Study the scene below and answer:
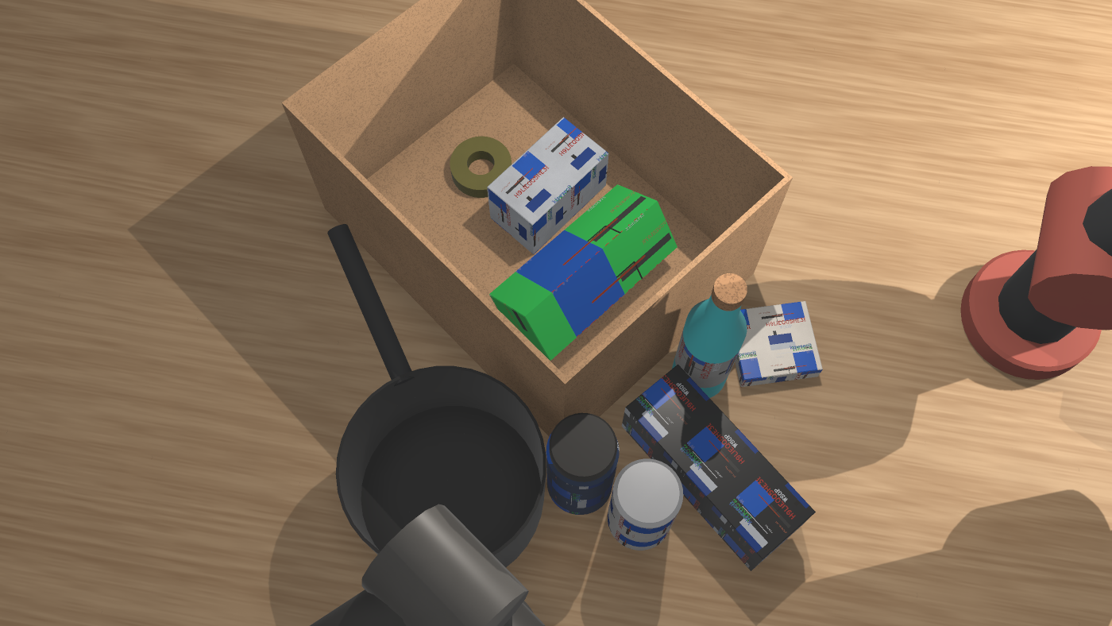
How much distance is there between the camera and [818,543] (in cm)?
112.9

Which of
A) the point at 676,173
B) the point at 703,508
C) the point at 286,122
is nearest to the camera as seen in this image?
the point at 703,508

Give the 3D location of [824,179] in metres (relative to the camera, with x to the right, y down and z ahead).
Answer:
(0.316, -0.158, 1.293)

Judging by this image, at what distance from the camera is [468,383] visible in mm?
1111

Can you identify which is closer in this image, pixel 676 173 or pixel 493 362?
pixel 493 362

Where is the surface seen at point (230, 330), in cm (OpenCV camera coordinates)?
(-36.1, 1.9, 121.8)

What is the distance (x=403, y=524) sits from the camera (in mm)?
1132

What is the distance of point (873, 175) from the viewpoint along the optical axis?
129.4 cm

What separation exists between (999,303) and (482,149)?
0.602m

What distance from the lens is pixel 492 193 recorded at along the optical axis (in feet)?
3.947

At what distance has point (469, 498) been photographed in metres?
1.142

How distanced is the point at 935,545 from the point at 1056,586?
0.408ft

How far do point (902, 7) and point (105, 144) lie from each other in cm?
99.6

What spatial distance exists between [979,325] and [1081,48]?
432 mm

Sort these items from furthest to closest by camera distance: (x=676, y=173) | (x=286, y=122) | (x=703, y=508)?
(x=286, y=122), (x=676, y=173), (x=703, y=508)

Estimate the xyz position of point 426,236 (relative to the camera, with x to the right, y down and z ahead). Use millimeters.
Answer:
(-149, -88, 1259)

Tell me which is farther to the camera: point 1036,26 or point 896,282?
point 1036,26

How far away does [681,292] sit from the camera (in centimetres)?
104.3

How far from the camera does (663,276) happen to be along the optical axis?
124.1 centimetres

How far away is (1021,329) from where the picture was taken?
1.168m

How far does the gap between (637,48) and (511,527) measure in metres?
0.504

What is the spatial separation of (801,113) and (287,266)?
2.088 ft
